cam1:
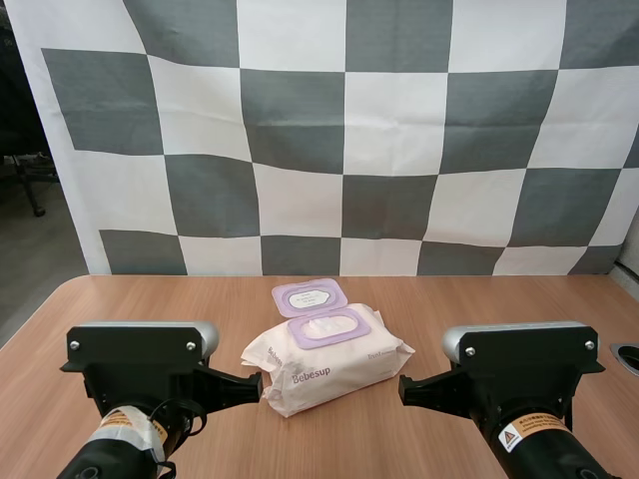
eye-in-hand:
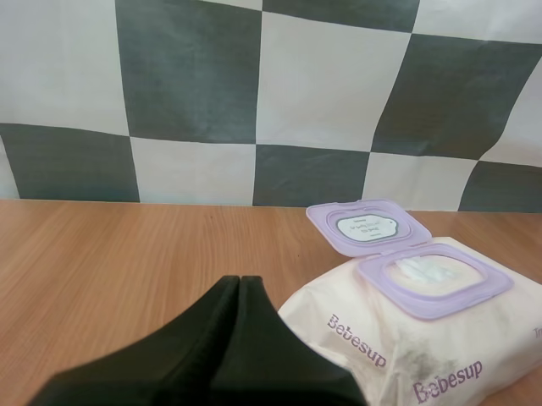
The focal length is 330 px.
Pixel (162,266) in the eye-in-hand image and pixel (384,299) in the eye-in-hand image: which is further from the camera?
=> pixel (162,266) in the eye-in-hand image
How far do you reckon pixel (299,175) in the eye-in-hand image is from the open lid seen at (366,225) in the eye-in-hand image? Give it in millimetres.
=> 172 millimetres
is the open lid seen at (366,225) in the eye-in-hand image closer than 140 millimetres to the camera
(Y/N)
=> N
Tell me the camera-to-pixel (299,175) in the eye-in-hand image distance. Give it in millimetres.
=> 452 millimetres
